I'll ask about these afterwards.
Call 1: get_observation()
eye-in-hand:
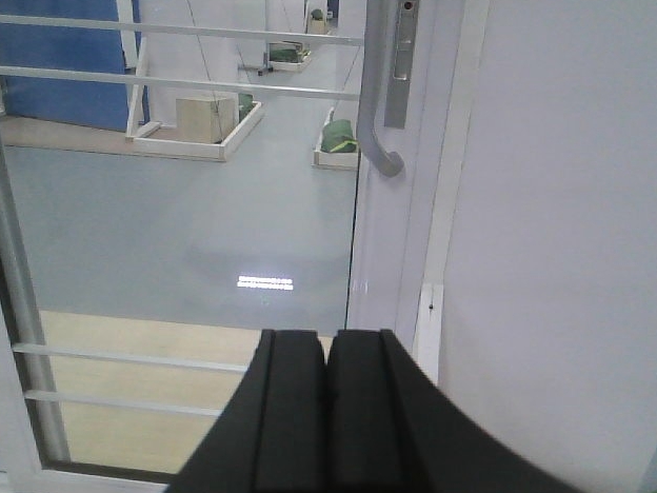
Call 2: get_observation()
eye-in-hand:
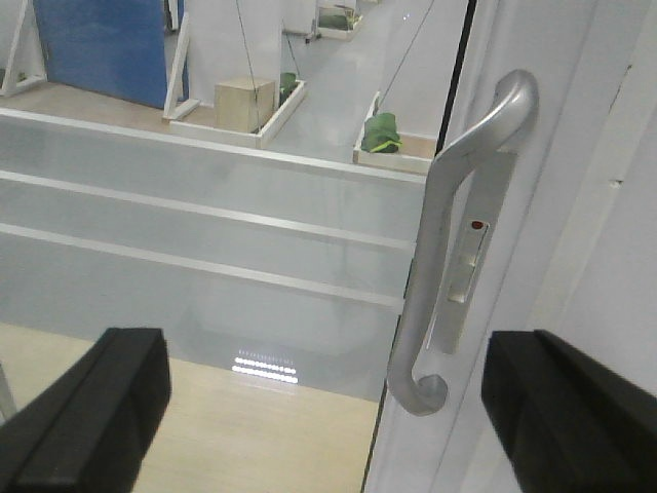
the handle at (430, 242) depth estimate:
15.3 inches
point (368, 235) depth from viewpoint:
18.0 inches
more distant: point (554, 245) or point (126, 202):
Point (126, 202)
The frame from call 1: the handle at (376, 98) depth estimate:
24.6 inches
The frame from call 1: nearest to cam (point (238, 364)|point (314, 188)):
Point (314, 188)
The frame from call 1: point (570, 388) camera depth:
33.6 inches
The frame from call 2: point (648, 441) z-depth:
3.0 inches
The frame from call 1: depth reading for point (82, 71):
27.5 inches
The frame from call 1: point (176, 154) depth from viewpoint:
29.1 inches
